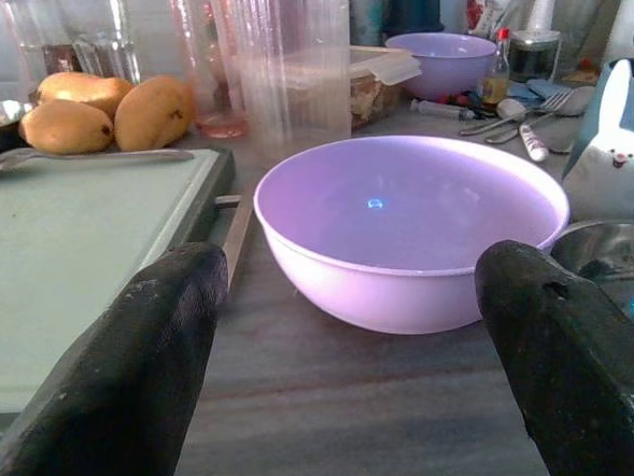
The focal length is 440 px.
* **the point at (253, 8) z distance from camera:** 12.0 inches
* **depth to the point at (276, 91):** 12.9 inches
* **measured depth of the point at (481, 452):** 6.2 inches
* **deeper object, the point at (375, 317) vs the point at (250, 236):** The point at (250, 236)
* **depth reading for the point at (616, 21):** 22.7 inches
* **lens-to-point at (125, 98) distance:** 17.0 inches
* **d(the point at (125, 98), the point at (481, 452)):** 16.7 inches
